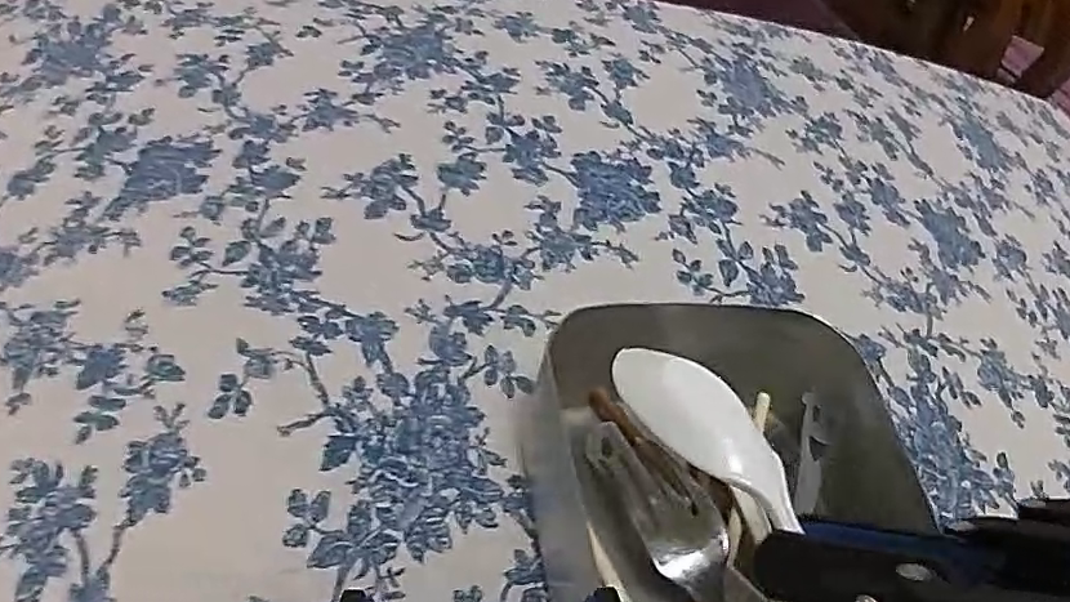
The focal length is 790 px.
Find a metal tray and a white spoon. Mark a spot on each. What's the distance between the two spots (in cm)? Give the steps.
Metal tray: pixel (788, 356), depth ≈ 28.8 cm
White spoon: pixel (680, 402), depth ≈ 21.6 cm
Gap in the image plane ≈ 6.5 cm
Depth gap = 28.8 - 21.6 = 7.2 cm
Distance = √(gap in the image plane² + depth gap²) = √(6.5² + 7.2²) = 9.7 cm
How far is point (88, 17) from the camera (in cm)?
46.7
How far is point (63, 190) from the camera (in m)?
0.353
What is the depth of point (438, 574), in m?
0.257
